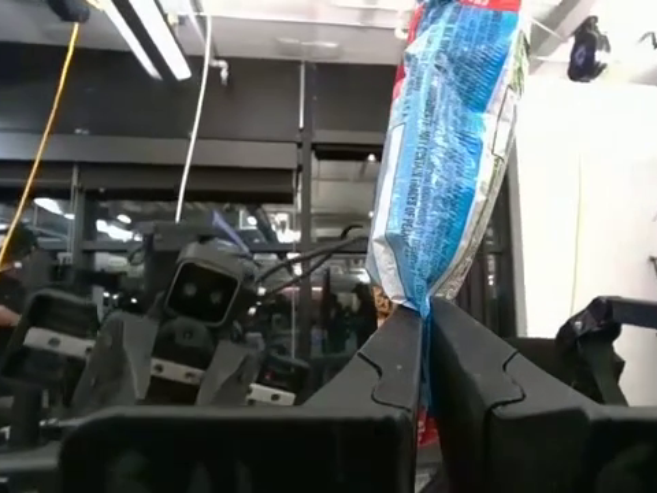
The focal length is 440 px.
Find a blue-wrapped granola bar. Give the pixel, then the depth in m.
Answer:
[446,152], 0.110 m

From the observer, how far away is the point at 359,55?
2.48 metres

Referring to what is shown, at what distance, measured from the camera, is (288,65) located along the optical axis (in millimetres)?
2567

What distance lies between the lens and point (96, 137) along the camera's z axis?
2.66m

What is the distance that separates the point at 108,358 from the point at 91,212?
277.1 cm

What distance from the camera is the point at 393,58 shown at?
8.115 ft

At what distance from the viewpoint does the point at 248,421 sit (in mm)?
36

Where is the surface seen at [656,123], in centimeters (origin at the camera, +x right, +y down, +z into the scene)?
(206.2, -77.4, 257.4)

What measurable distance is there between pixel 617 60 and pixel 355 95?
5.230 feet

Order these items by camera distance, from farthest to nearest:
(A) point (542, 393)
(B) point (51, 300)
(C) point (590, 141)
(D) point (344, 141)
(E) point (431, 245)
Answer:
(C) point (590, 141) > (D) point (344, 141) > (B) point (51, 300) > (E) point (431, 245) > (A) point (542, 393)

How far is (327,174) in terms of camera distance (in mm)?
2642

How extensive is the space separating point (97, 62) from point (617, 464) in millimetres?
3208

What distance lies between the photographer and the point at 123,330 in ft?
0.92

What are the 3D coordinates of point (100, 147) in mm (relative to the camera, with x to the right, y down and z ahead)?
(-1280, -562, 2647)

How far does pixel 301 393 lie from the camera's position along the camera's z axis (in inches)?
12.71

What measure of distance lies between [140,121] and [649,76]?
122.04 inches

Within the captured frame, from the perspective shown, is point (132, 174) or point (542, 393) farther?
point (132, 174)

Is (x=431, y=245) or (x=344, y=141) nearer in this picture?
(x=431, y=245)
